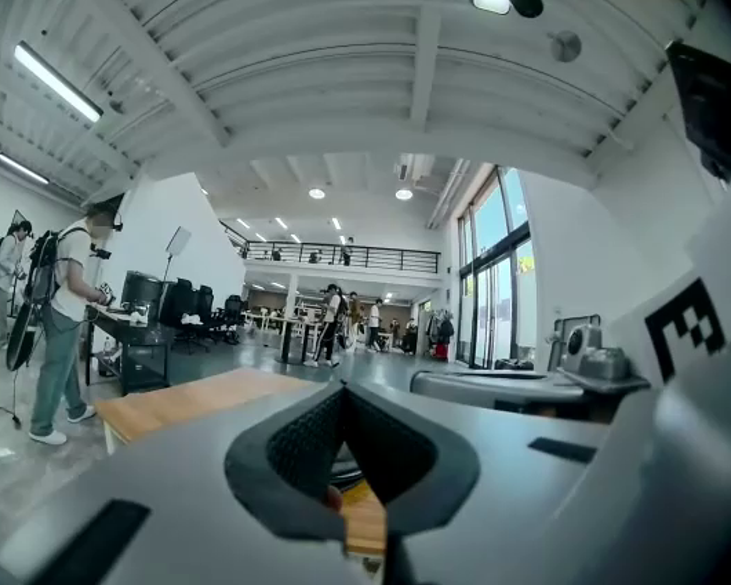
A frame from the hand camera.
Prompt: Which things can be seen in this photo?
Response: The view includes a gripper, tables, black office chairs, several people, a railed balcony, tall windows and ceiling lights.

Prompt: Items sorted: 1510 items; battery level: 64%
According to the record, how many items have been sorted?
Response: 1510 items

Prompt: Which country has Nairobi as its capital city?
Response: Kenya

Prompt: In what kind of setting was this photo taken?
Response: A large indoor workspace

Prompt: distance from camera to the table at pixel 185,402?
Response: ~0.65 meters

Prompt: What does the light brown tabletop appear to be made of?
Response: Wood

